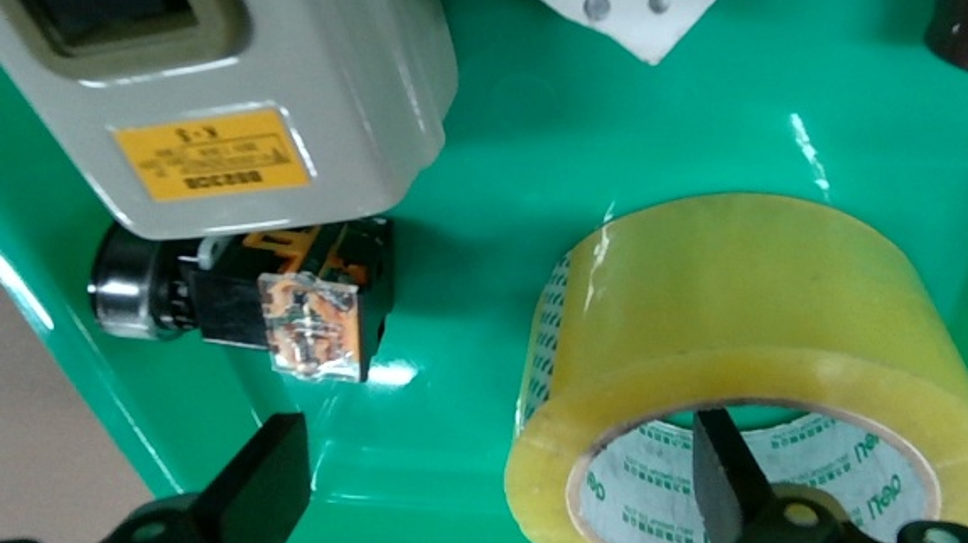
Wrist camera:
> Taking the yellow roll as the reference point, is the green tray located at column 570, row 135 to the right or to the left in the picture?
left
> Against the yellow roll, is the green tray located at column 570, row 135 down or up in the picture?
up
